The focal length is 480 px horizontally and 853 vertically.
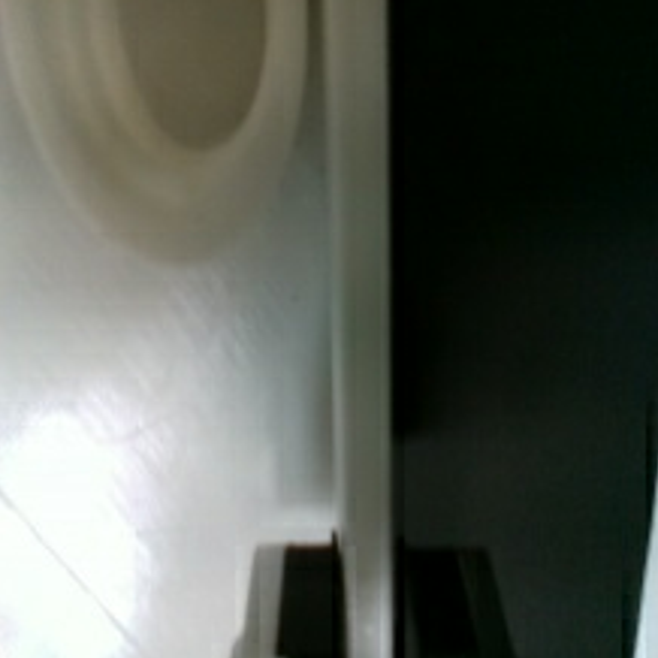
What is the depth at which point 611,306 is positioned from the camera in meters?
0.101

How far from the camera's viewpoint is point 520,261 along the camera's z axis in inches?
3.88

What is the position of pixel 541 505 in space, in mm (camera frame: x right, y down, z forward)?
(50, 23, 111)

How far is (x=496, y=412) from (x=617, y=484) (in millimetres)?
32

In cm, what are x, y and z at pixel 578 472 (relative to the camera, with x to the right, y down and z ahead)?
(5.7, 1.9, 10.9)

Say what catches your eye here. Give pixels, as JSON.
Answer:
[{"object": "rim wall", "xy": [360, 324]}]

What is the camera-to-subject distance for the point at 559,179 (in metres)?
0.095

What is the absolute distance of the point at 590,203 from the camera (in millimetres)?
96

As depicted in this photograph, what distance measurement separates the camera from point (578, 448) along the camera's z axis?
0.355ft

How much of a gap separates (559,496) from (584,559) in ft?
0.041

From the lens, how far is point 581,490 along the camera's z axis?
0.362 feet

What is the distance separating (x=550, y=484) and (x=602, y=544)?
1.7 centimetres

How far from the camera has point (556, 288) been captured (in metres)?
0.100

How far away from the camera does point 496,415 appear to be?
106 millimetres
